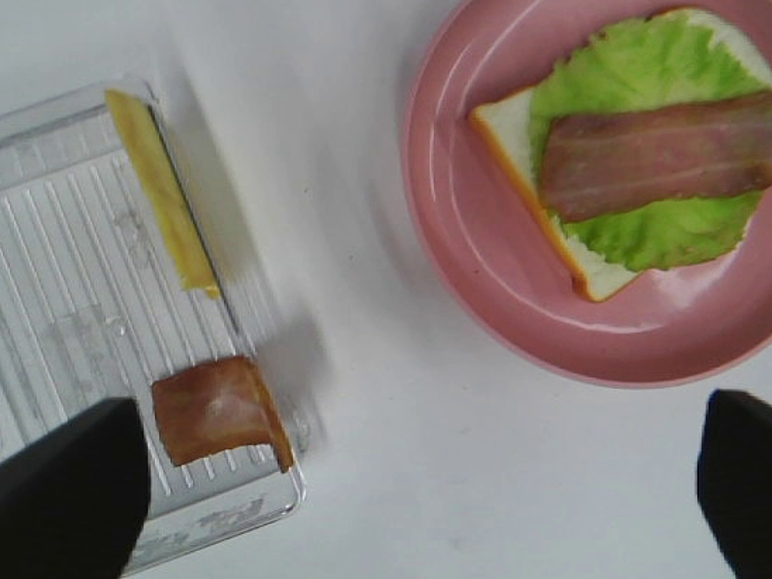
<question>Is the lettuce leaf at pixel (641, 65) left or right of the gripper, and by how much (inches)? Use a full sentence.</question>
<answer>Measured left/right from the fingertips, the lettuce leaf at pixel (641, 65) sits 4.1 inches right.</answer>
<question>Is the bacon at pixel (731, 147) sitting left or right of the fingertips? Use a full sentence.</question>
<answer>To line up with the bacon at pixel (731, 147), the gripper must shift right.</answer>
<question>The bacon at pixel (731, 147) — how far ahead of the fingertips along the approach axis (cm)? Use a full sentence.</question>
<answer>Depth-wise, along the approach, the bacon at pixel (731, 147) lies in front of the fingers by 21.2 centimeters.</answer>
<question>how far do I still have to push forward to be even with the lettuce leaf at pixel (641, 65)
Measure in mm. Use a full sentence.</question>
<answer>Depth-wise, along the approach, the lettuce leaf at pixel (641, 65) lies in front of the fingers by 229 millimeters.</answer>
